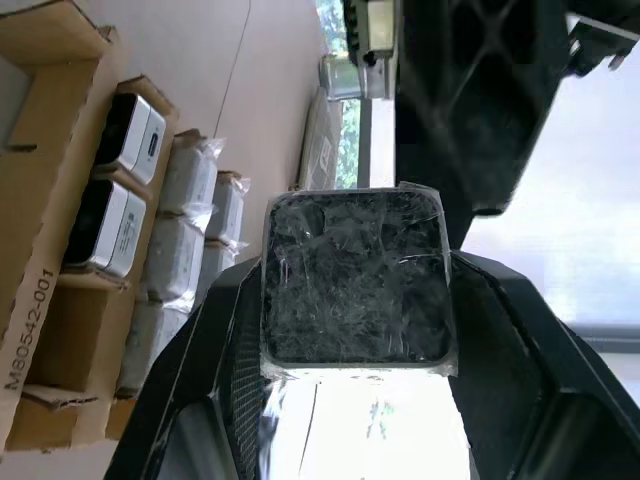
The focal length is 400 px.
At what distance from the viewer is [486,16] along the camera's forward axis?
7.5 centimetres

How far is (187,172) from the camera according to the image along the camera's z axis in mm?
233

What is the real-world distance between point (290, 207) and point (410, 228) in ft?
0.10

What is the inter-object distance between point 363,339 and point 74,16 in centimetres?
17.0

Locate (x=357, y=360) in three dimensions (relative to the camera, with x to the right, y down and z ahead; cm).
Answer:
(0.9, 2.6, 8.4)

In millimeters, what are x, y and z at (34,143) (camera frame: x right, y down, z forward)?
(-122, -42, 170)

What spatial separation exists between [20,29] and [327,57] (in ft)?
1.80

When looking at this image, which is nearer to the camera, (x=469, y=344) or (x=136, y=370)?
(x=469, y=344)

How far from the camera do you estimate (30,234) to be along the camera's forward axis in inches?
5.97

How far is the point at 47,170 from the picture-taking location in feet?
0.53

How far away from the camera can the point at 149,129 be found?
19.9cm

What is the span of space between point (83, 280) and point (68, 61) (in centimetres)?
10.0

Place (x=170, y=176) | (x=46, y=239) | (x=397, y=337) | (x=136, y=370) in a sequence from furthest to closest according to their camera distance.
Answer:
(x=170, y=176)
(x=136, y=370)
(x=46, y=239)
(x=397, y=337)

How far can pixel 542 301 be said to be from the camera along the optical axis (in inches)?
2.72

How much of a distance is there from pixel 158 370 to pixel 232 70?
364 millimetres

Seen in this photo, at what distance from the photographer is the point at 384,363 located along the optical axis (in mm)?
84

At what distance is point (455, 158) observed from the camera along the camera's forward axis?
81 mm

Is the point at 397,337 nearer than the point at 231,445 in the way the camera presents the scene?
No

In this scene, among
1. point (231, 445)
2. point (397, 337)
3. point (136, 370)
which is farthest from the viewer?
point (136, 370)

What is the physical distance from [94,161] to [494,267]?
0.17 m

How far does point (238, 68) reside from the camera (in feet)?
1.26

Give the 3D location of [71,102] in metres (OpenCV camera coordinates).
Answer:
(-0.109, -0.061, 0.176)

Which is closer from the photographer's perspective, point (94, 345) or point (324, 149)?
point (94, 345)
